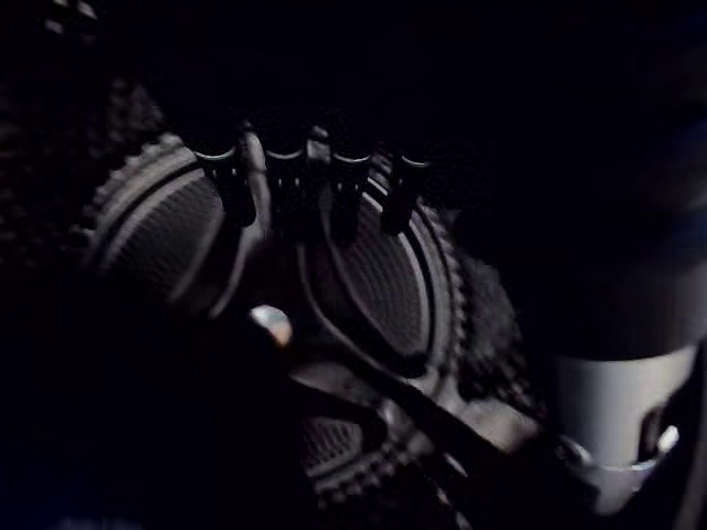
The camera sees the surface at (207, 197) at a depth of 432 mm.
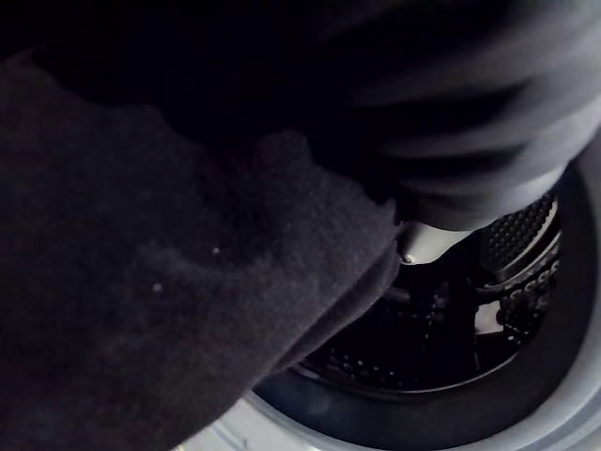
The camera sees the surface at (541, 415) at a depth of 148 mm.
